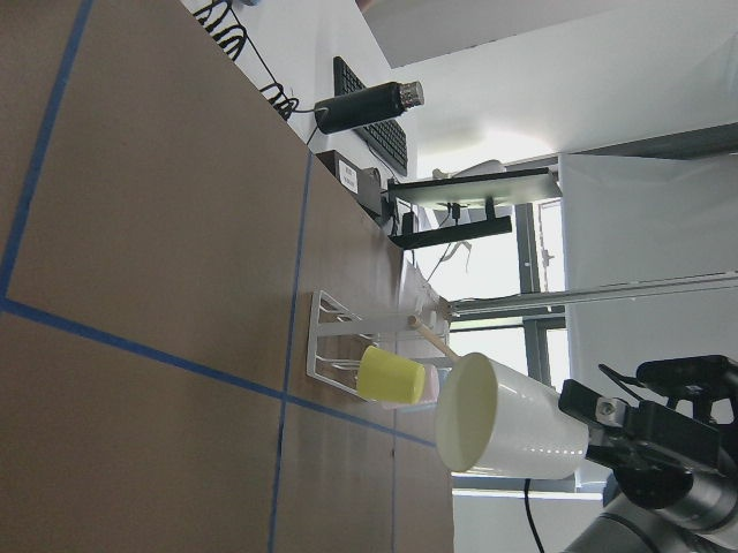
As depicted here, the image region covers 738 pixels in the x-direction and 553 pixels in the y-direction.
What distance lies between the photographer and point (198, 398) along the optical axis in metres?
0.58

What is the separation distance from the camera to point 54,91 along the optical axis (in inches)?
18.14

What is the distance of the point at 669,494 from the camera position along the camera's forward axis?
0.36m

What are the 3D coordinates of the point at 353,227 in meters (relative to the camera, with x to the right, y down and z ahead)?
(-0.030, -0.098, 1.003)

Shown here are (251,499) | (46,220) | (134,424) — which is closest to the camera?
(46,220)

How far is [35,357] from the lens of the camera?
1.376ft

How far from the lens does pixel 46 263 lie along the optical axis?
0.44 m

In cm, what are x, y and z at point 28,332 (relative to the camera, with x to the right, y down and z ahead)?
(-26.6, 4.1, 41.7)

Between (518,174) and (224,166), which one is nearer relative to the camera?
(224,166)

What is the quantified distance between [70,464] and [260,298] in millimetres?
313

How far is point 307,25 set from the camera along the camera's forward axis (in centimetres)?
114.8

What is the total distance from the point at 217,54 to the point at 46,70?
0.26 m

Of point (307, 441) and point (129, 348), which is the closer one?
point (129, 348)

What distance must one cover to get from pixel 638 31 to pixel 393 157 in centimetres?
138.8

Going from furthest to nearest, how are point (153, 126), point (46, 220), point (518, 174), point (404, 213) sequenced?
point (404, 213) → point (518, 174) → point (153, 126) → point (46, 220)

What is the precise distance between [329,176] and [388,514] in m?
0.62

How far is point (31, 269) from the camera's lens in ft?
1.39

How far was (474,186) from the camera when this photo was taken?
1089mm

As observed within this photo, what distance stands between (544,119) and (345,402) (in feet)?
7.57

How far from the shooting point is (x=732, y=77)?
2.37 meters

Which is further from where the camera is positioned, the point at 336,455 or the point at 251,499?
the point at 336,455

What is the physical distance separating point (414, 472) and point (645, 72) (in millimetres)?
2150

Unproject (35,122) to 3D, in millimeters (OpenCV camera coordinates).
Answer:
(-276, -130, 441)
